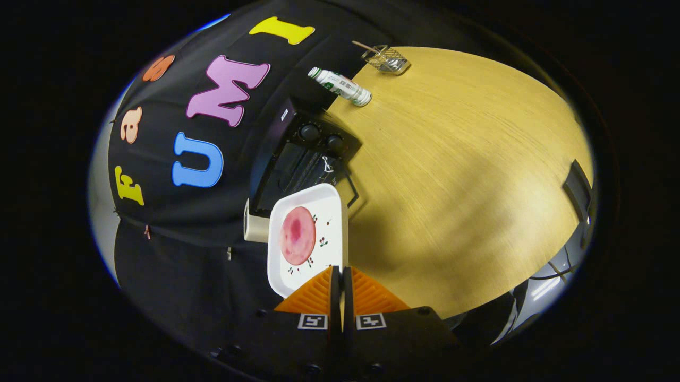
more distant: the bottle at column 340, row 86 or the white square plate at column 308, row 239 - The bottle
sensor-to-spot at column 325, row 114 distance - 15 inches
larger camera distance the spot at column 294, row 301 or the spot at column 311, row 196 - The spot at column 311, row 196
